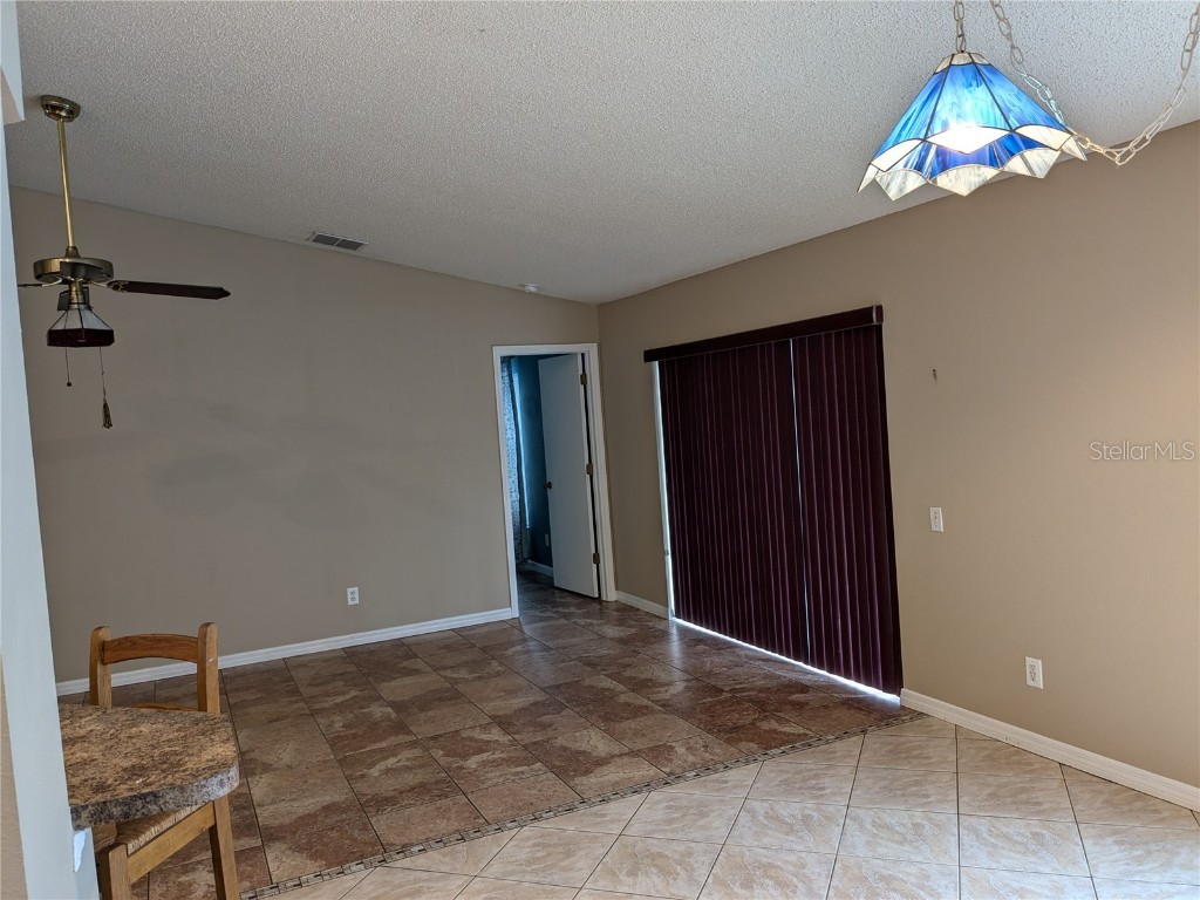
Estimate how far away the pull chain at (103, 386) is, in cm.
438.3
